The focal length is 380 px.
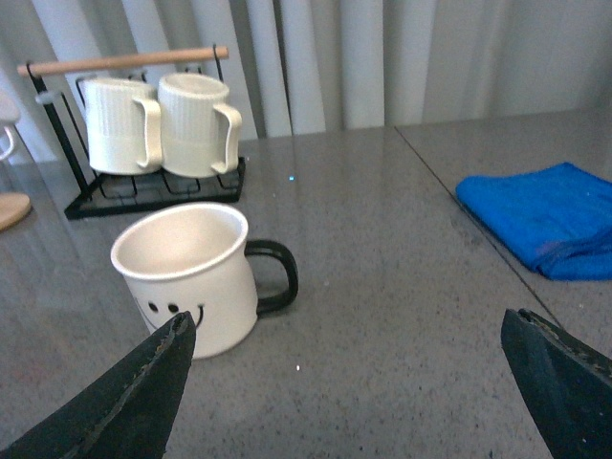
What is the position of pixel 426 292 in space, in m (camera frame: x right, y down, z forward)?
(0.104, 0.051, 0.332)

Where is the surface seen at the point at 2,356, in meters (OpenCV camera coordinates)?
(-0.241, 0.097, 0.300)

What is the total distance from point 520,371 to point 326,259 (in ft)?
0.958

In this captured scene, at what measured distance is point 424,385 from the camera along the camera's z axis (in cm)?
25.6

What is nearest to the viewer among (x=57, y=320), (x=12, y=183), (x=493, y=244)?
(x=57, y=320)

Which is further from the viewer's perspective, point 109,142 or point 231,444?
point 109,142

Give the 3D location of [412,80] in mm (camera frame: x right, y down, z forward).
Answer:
(198, -286, 706)

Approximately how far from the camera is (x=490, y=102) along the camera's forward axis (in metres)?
0.762

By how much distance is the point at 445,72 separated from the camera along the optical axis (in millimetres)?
714

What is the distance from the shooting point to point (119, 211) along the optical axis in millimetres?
492

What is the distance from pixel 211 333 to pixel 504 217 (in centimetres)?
30.4

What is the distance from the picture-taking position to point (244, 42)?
2.140 feet

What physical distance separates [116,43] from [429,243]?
1.975 ft

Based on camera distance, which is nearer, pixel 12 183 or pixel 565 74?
pixel 12 183

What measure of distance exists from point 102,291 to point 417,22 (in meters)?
0.635

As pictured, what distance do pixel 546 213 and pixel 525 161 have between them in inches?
7.54

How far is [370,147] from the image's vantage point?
0.635 m

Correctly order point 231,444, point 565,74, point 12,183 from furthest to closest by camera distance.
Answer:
point 565,74 > point 12,183 > point 231,444

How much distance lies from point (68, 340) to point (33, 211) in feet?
1.006

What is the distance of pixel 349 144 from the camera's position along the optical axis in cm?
65.1

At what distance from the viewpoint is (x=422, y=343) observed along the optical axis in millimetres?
285

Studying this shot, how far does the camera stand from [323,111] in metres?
0.724

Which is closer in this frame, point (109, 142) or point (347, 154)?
point (109, 142)
